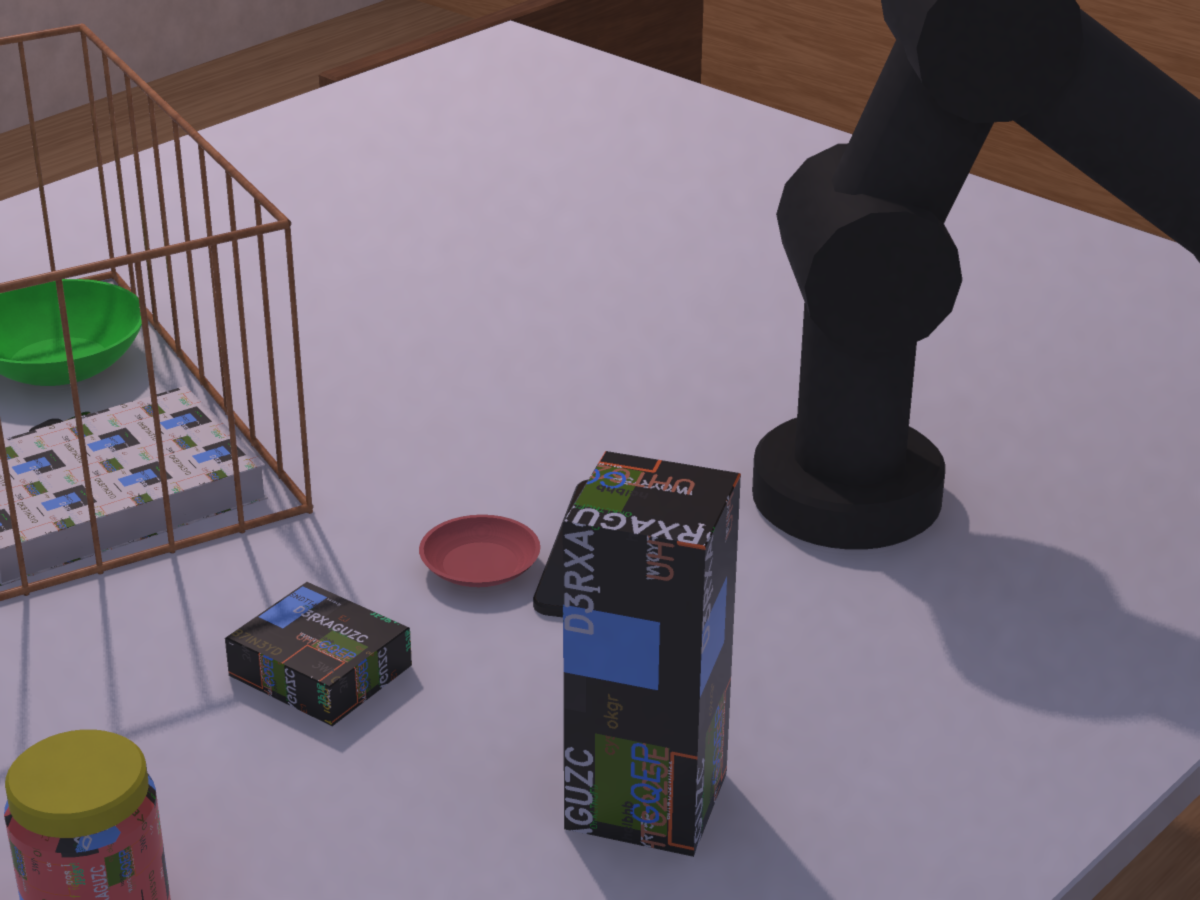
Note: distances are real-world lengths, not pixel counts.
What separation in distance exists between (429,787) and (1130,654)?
433mm

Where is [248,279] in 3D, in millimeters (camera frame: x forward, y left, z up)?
(1688, 283, 138)

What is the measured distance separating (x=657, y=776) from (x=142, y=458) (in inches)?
19.15

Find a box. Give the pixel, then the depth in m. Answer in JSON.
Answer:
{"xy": [648, 649], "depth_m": 1.048}

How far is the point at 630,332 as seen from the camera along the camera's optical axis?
63.55 inches

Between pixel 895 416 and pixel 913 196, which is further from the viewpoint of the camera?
pixel 895 416

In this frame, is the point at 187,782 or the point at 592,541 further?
the point at 187,782

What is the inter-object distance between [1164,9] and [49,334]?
212.9cm

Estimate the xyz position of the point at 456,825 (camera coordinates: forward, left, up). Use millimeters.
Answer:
(1130, 77, -203)

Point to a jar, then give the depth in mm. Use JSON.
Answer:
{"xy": [85, 820], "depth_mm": 983}

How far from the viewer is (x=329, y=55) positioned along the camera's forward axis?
4016 millimetres

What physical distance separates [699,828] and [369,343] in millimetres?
606

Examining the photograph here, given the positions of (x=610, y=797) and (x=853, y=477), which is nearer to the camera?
(x=610, y=797)

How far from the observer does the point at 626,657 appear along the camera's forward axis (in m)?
1.055

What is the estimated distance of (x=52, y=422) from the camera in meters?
1.486

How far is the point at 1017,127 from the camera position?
3449 mm

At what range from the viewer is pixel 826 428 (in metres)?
1.346

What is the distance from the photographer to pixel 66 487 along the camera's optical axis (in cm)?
136.8

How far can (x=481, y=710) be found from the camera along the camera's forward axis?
1.215 metres
